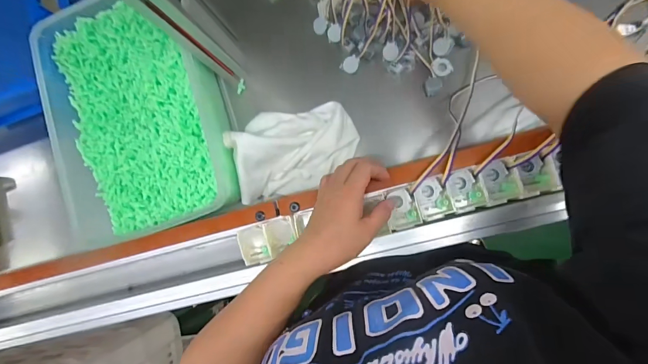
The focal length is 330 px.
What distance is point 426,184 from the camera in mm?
369

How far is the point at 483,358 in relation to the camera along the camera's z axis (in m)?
0.20

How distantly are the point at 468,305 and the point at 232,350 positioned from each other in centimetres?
21.5

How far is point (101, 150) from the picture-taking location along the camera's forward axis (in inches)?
21.12

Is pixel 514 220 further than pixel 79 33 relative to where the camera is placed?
No

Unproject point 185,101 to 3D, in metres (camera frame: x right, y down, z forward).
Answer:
(-0.215, -0.125, 0.514)

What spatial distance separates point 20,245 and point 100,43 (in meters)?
0.47

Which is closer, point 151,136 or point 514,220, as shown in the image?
point 514,220

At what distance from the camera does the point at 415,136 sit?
0.96 m

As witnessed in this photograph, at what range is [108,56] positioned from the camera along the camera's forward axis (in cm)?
54.7

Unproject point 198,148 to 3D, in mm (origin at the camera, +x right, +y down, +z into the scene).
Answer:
(-197, -52, 523)

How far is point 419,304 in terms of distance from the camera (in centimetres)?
25.6

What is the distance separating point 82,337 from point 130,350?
11.6 cm

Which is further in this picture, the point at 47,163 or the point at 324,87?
the point at 324,87

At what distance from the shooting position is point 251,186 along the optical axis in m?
0.52

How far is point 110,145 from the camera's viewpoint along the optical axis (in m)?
0.54

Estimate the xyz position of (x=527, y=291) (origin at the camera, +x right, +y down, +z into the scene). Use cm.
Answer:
(14.2, 7.7, 23.3)

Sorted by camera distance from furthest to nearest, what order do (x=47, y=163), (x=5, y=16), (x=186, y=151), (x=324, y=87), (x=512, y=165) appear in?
(x=5, y=16) > (x=324, y=87) > (x=47, y=163) > (x=186, y=151) > (x=512, y=165)

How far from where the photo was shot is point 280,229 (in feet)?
1.31

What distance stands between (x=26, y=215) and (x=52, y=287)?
7.53 inches

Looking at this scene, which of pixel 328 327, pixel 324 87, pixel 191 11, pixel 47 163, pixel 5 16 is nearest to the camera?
pixel 328 327

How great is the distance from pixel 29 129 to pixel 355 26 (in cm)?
72.9

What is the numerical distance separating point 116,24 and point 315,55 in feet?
1.66
